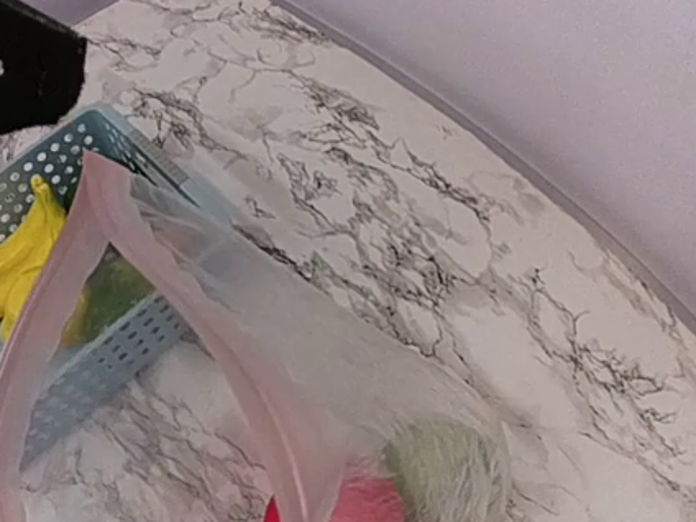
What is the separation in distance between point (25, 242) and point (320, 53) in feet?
1.23

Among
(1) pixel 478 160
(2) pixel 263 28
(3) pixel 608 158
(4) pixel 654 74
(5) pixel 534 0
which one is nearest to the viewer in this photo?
(4) pixel 654 74

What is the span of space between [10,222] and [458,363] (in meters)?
0.41

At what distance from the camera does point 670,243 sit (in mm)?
448

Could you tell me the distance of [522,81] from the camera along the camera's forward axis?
0.49 metres

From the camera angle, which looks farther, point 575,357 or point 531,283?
point 531,283

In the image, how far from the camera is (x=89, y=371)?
35.7 cm

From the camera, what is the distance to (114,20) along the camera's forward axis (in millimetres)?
664

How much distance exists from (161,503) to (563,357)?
0.32 meters

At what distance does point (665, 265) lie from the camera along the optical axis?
463mm

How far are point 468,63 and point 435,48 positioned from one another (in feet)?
0.14

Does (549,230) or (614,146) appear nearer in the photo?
(614,146)

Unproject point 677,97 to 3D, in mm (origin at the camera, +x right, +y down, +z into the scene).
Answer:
(250, -125, 370)

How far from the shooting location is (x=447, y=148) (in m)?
0.54

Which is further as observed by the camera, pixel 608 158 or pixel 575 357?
pixel 608 158

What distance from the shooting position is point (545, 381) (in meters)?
0.42

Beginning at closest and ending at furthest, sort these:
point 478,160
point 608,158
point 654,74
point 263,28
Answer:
1. point 654,74
2. point 608,158
3. point 478,160
4. point 263,28

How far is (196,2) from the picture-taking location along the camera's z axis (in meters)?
0.68

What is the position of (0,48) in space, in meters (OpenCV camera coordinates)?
(-0.061, -0.040, 0.085)

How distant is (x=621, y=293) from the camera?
1.498 feet

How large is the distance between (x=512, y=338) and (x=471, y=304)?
4.3 cm

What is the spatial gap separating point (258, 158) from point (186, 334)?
0.19 meters

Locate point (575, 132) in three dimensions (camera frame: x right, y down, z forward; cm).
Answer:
(20.5, -11.6, 47.4)
